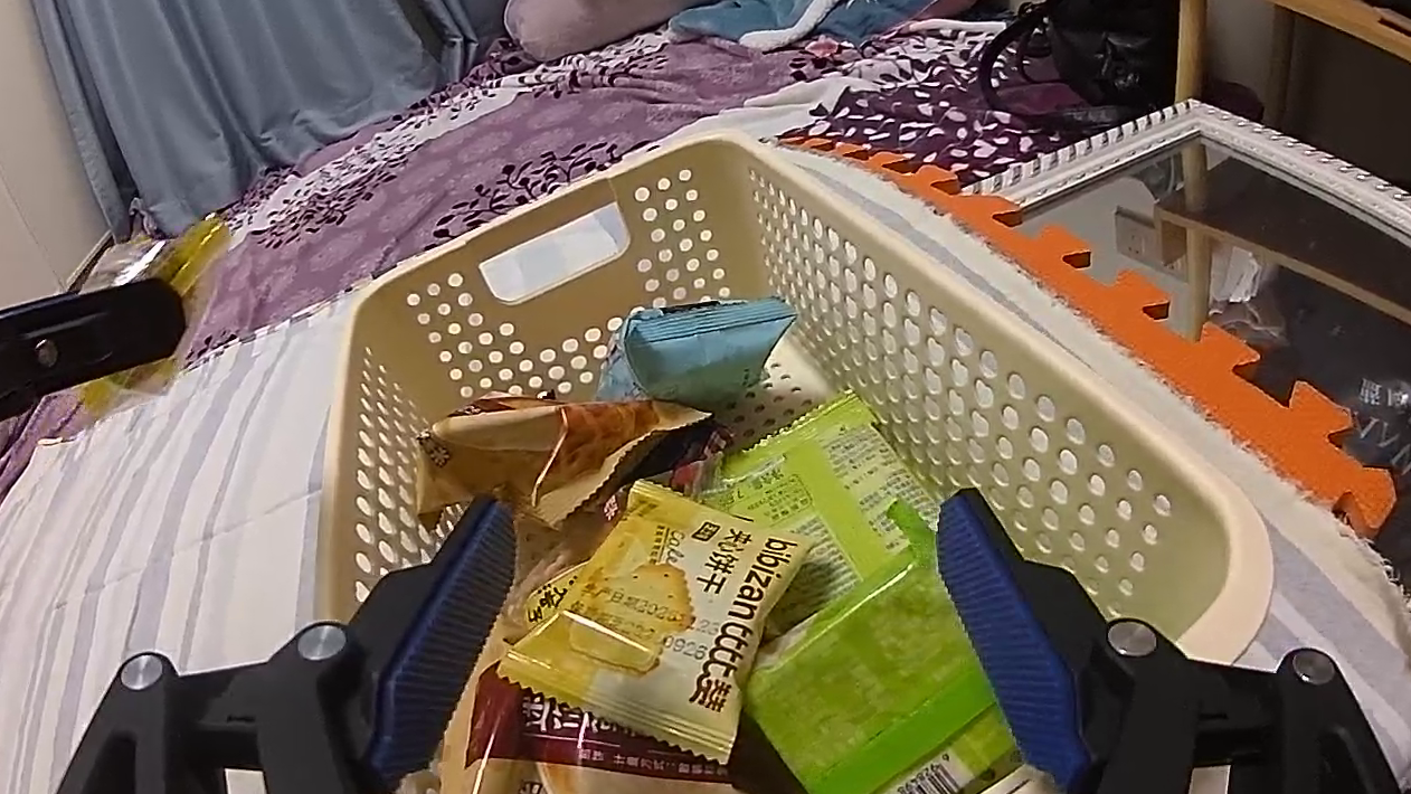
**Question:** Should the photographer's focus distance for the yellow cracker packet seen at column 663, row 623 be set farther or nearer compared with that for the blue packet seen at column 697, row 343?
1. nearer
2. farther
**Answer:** 1.

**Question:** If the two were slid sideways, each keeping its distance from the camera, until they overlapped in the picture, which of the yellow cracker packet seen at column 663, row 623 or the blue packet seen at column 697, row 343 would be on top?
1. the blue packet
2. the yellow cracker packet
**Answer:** 2.

